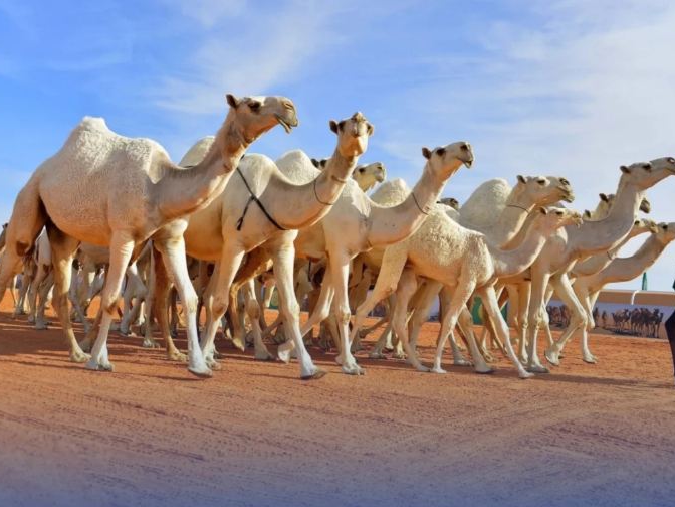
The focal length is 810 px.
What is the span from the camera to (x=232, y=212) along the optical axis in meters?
9.91

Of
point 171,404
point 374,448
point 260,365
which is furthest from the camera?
point 260,365

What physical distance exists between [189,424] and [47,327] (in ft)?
40.7

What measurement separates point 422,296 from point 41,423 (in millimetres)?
8423

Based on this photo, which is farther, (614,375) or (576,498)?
(614,375)

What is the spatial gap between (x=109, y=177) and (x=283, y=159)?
371 centimetres

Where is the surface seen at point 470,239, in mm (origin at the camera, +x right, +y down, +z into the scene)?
(1913, -195, 11643)

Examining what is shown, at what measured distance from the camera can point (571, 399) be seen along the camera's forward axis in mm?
8828

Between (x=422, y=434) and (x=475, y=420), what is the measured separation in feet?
3.12

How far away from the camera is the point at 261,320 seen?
1550 cm

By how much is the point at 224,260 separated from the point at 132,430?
428 cm

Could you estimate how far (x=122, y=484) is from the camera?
14.2ft

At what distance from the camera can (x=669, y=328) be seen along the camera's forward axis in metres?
11.9

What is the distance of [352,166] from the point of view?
9083 mm

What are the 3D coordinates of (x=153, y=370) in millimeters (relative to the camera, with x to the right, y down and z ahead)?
(-2112, 1341, 9201)

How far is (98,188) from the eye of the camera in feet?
29.5

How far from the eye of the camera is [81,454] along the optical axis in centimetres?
488

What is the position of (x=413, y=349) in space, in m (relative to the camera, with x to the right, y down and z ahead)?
(1.12, 1.42, 11.95)

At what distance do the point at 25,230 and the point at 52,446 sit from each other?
5.64m

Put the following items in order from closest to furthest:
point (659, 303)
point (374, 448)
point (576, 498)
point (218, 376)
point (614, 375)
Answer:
1. point (576, 498)
2. point (374, 448)
3. point (218, 376)
4. point (614, 375)
5. point (659, 303)

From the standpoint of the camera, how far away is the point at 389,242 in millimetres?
10618

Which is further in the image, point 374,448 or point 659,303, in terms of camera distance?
point 659,303

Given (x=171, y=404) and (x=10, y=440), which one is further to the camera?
(x=171, y=404)
